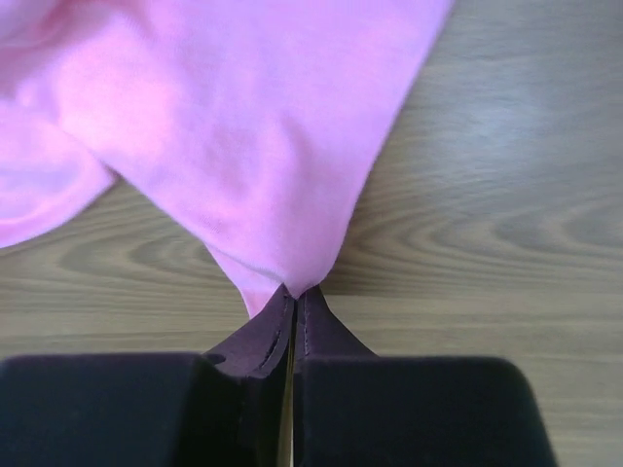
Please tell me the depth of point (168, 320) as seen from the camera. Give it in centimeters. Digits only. 17.3
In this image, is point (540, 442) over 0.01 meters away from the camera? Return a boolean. True
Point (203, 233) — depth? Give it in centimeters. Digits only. 13.1
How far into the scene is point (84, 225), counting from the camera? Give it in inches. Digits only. 5.9
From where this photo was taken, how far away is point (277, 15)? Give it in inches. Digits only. 3.9
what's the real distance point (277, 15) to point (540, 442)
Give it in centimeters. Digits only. 10.4
